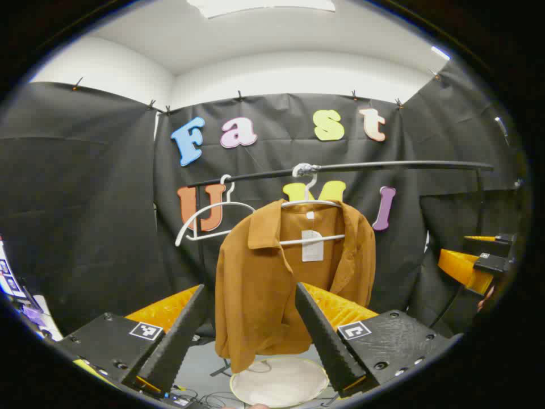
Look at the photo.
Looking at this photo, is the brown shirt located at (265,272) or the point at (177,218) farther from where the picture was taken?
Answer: point at (177,218)
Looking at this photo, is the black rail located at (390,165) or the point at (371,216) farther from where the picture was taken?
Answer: point at (371,216)
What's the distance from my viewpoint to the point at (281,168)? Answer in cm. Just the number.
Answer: 90.9
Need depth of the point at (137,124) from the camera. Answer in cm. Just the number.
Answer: 90.6
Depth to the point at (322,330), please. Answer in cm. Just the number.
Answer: 7.4
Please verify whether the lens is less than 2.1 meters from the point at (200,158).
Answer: yep
